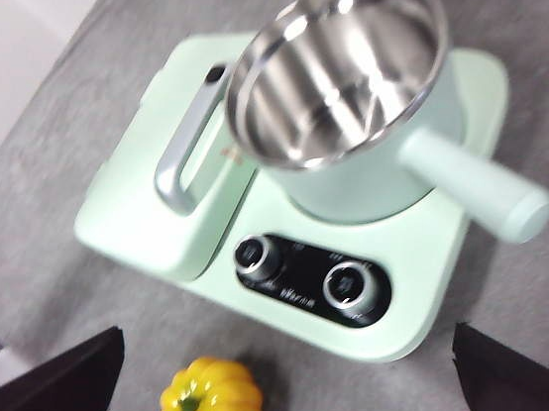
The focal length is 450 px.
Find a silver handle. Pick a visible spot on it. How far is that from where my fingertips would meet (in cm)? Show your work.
Where the fingertips would meet: at (291, 340), depth ≈ 12.3 cm
Silver handle: at (210, 95), depth ≈ 36.7 cm
Forward = object depth − fingertip depth = 36.7 − 12.3 = 24.4 cm
Right of the fingertips ≈ -6.4 cm
Down from the fingertips ≈ -14.3 cm
Straight-line distance = √(forward² + right² + down²) = √(24.4² + (-6.4)² + (-14.3)²) = 29.0 cm
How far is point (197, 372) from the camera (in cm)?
35.4
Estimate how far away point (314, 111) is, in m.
0.363
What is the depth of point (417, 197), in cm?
31.1
